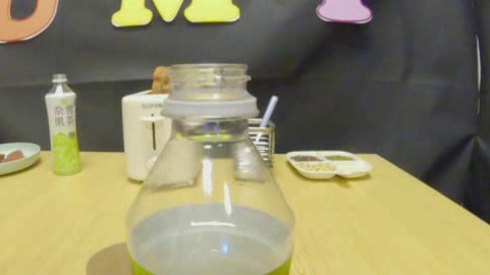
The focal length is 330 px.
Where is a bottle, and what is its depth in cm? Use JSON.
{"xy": [209, 219], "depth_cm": 9.9}
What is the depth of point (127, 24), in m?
0.734
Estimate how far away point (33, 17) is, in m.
0.731
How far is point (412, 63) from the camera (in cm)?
70.0
